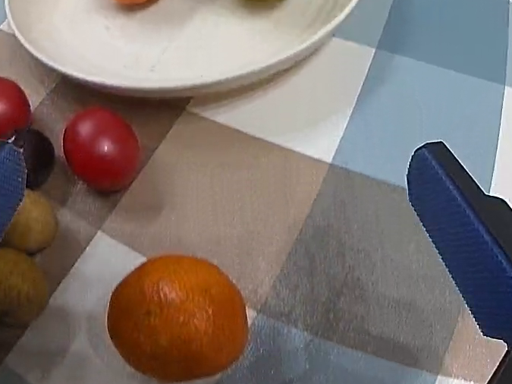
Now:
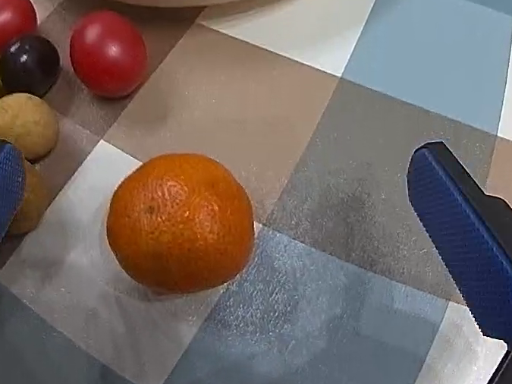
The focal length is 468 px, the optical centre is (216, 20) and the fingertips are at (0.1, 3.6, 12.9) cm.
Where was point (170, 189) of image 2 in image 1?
[166, 294]
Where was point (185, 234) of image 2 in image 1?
[181, 335]
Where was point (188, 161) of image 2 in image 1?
[182, 265]
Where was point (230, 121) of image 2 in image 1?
[223, 212]
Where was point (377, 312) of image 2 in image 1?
out of view
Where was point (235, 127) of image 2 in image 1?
[228, 217]
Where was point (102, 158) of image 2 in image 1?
[100, 250]
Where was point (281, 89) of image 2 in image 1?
[271, 177]
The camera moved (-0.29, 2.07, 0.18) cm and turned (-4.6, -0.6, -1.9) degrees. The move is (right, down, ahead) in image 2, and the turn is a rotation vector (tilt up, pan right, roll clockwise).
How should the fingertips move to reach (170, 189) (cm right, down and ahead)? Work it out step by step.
In image 1: (166, 294)
Lens distortion: too large to triangulate
Depth by eye ≈ 11.2 cm
Right of the camera ≈ -1.2 cm
Down from the camera ≈ 4.3 cm
Offset = (right, down, depth) - fingertips = (-1.2, 4.3, 11.2) - (0.1, 3.6, 12.9) = (-1.3, 0.7, -1.7) cm
Would closing now pinch that exact spot? yes
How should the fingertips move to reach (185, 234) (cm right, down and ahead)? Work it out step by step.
In image 1: (181, 335)
Lens distortion: too large to triangulate
Depth by eye ≈ 10.4 cm
Right of the camera ≈ -0.8 cm
Down from the camera ≈ 5.1 cm
Offset = (right, down, depth) - fingertips = (-0.8, 5.1, 10.4) - (0.1, 3.6, 12.9) = (-0.9, 1.5, -2.5) cm
Would closing now pinch that exact spot? maybe
